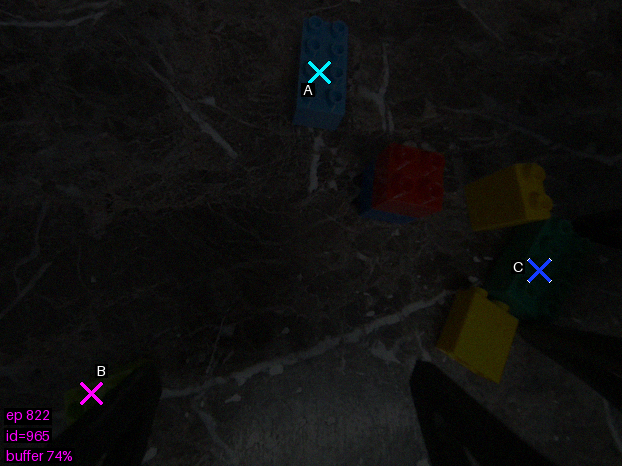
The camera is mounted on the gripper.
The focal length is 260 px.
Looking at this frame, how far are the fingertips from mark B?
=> Approximately 96 mm
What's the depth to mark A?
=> Approximately 169 mm
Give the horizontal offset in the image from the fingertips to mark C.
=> Right by 162 mm
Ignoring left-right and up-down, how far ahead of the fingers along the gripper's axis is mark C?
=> Approximately 72 mm
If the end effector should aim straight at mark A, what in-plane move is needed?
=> Right by 25 mm, up by 95 mm
